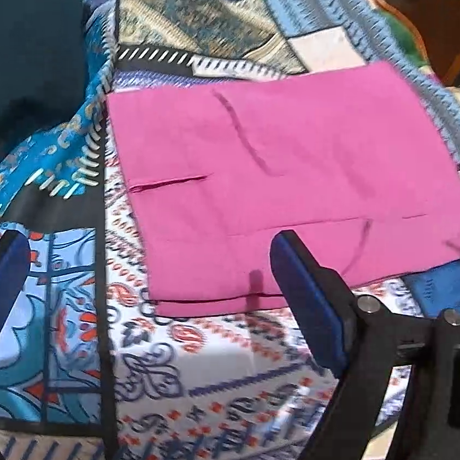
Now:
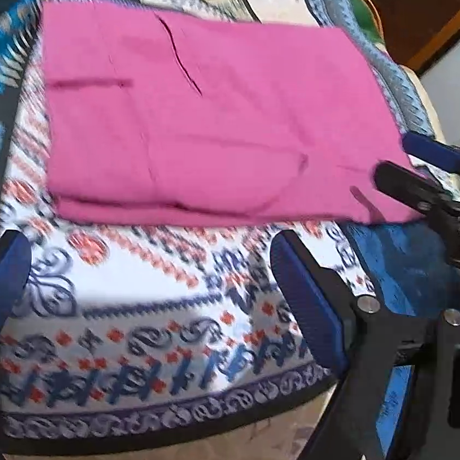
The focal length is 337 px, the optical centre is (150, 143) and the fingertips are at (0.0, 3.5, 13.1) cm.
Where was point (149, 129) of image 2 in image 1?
[228, 219]
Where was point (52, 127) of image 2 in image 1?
[141, 230]
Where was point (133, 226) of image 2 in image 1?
[224, 316]
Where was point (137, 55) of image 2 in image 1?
[204, 141]
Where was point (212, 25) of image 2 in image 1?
[267, 88]
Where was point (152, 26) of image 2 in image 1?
[213, 104]
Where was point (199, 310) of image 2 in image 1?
[283, 378]
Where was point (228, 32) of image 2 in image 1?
[282, 92]
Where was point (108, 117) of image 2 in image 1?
[190, 214]
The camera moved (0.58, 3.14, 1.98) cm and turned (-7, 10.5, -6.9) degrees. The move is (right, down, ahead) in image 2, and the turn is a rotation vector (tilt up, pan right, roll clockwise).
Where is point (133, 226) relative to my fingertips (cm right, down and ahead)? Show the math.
In image 1: (224, 316)
Lens distortion: too large to triangulate
Depth by eye ≈ 13.5 cm
Right of the camera = (x - centre x) · depth / focal length = (133 - 150) · 13.5 / 337 = -0.7 cm
Down from the camera = (y - centre y) · depth / focal length = (226 - 143) · 13.5 / 337 = 3.3 cm
Offset = (right, down, depth) - fingertips = (-0.7, 3.3, 13.5) - (0.0, 3.5, 13.1) = (-0.7, -0.2, 0.4) cm
Would the fingertips close on that exact spot? yes
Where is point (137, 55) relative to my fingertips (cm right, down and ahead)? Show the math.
In image 1: (204, 141)
Lens distortion: small
Corrected for the turn = (204, 141) rotated by (7, -10.5, 6.9) degrees = (144, 103)
Disparity in y = 103 - 55 = 48 px
Pixels from centre = 103 - 143 = -40 px
Depth = (focal length · move down - pixels from centre · move ahead) / disparity = (337 · 3.14 - (-40) · 1.98) / 48 = (1058.18 - (-79.2)) / 48 = 1137.38 / 48 = 23.7 cm
Right of the camera ≈ -0.9 cm
Down from the camera ≈ -6.4 cm
Offset = (right, down, depth) - fingertips = (-0.9, -6.4, 23.7) - (0.0, 3.5, 13.1) = (-0.9, -9.9, 10.6) cm
Would the fingertips close on that exact spot? no
